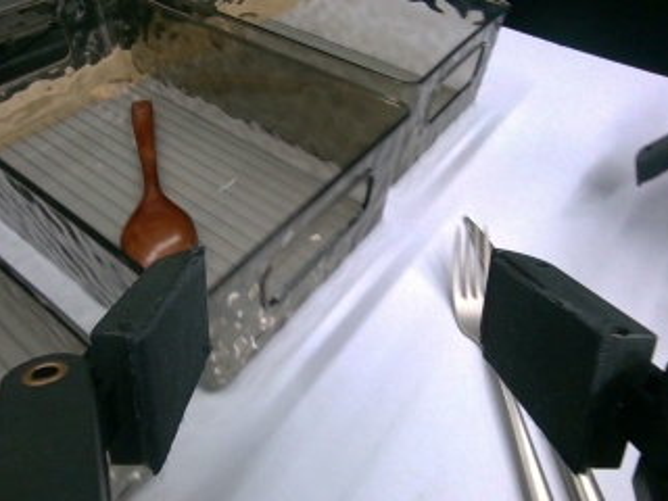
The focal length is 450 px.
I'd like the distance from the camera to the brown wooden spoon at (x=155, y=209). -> 25.0 centimetres
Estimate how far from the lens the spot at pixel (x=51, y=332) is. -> 20.6 centimetres
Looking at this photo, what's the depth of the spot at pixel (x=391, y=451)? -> 19.5 centimetres
